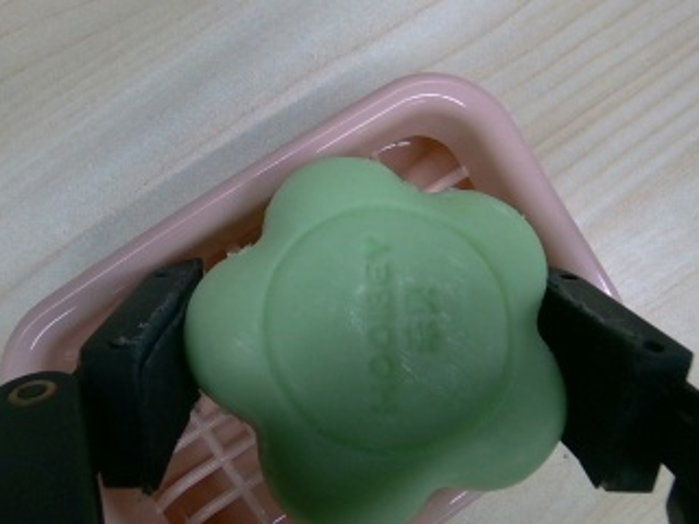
need distance the point at (302, 123) to the green flower-shaped soap seen at (376, 339)
Reply in plain English.
Straight-line distance, the point at (302, 123) to the green flower-shaped soap seen at (376, 339): 79 mm.
Please tell me the depth of the pink soap dish seen at (132, 263) as seen from the camera. Use a full sentence.
Relative to the camera, the pink soap dish seen at (132, 263) sits at a depth of 93 mm.
Estimate depth: the green flower-shaped soap seen at (376, 339). Use a full sentence.
The camera is separated from the green flower-shaped soap seen at (376, 339) by 69 mm.
Measure the pink soap dish seen at (132, 263) to the point at (88, 94), straight line. Use a full sentence.
The vector from the pink soap dish seen at (132, 263) to the point at (88, 94) has a length of 58 mm.
Could you check if the point at (518, 94) is closer to the camera than 310 mm?
Yes
Can you tell how far the point at (88, 94) is from the camera? Use a full sentence.
The estimated depth of the point at (88, 94) from the camera is 121 mm.
Tell me the distance from the camera to the point at (468, 332). Use a full sentence.
Seen from the camera, the point at (468, 332) lies at a depth of 72 mm.
Where along the depth axis is the point at (302, 123), counting from the camera? Use a full sentence.
The estimated depth of the point at (302, 123) from the camera is 129 mm.
